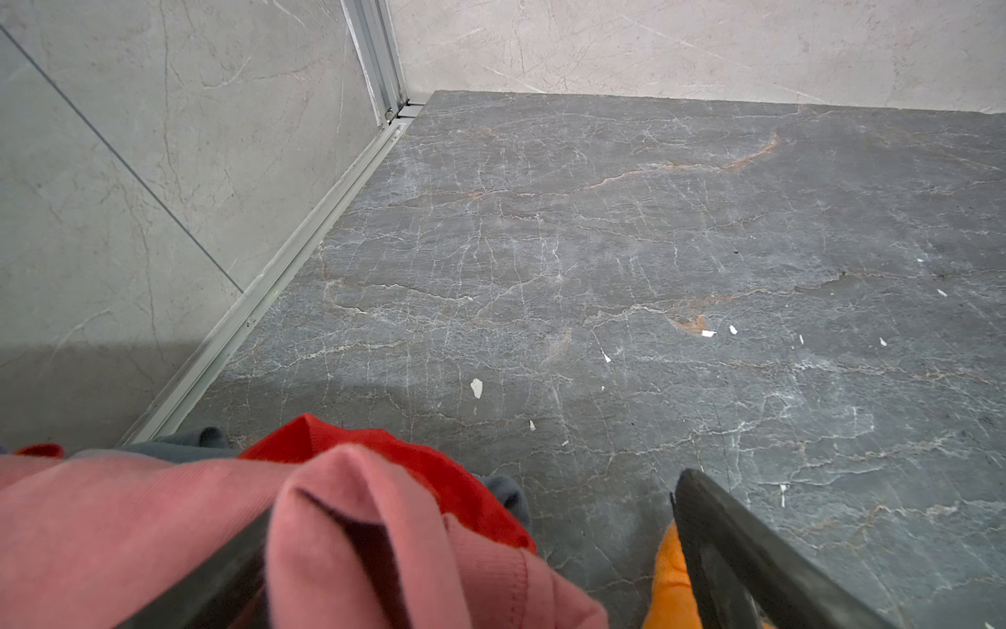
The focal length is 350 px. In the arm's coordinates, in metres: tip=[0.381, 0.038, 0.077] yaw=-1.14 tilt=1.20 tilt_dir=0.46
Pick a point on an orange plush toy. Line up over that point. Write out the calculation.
Orange plush toy: at (667, 588)
Going straight down, the gripper lands at: (511, 552)
Offset right in the picture ≈ 0.053 m
Offset up in the picture ≈ -0.013 m
Picture right, in the arm's axes = (cos(yaw), sin(yaw)) = (cos(-1.14), sin(-1.14)) = (0.418, -0.909)
Picture up, in the arm's axes = (-sin(yaw), cos(yaw)) = (0.909, 0.418)
Move = offset right * picture right + offset up * picture up = 0.053 * (0.418, -0.909) + (-0.013) * (0.909, 0.418) = (0.010, -0.054) m
Goal = tip + move = (0.381, 0.038) + (0.010, -0.054) = (0.391, -0.016) m
Length of the move = sqrt(0.010^2 + (-0.054)^2) = 0.055 m
Lined up already (within 0.02 m)? 0.055 >= 0.02, so no
